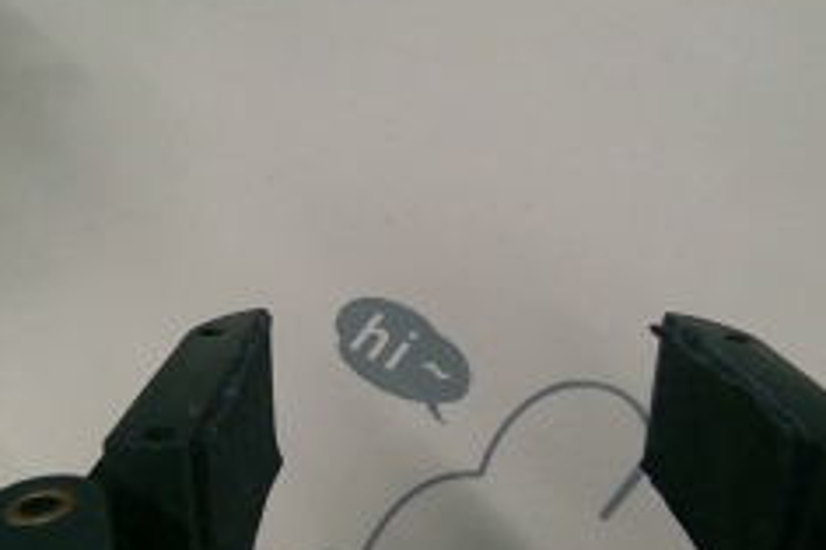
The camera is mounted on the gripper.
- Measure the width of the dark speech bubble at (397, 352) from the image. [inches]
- 0.7 inches.
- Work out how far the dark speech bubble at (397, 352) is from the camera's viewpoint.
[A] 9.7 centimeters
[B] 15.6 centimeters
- B
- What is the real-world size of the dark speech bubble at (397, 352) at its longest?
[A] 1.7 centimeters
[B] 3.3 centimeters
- B
